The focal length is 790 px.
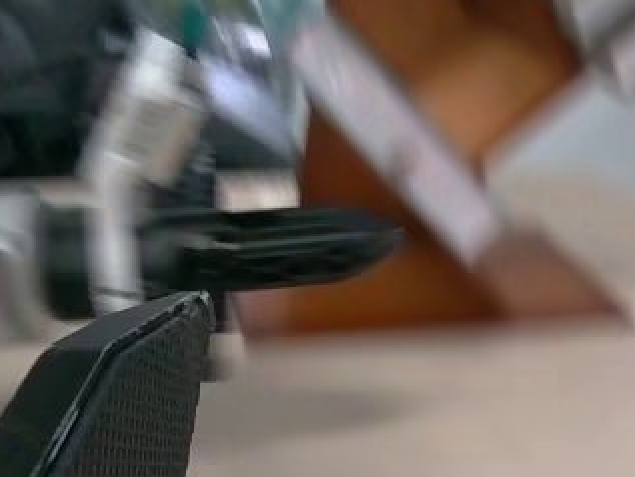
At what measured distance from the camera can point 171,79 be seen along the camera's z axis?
0.32 meters

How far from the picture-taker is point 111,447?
7.5cm

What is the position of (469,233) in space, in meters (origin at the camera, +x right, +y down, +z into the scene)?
(0.085, -0.003, 0.436)

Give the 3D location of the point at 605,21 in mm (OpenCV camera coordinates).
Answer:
(159, -120, 419)

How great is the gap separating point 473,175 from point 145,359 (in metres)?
0.37

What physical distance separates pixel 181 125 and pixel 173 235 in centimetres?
4.6

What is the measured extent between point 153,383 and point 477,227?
0.37 metres

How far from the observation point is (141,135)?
0.33 m

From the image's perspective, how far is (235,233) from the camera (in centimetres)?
34.0

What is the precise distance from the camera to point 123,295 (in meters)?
0.33

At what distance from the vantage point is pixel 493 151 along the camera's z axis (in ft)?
1.56

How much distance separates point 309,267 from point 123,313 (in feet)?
0.82

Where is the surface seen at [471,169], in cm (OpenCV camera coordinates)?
(8.7, -3.9, 43.7)

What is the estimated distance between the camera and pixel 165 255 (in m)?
0.33

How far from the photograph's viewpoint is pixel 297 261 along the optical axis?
33.9 centimetres

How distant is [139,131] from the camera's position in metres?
0.33
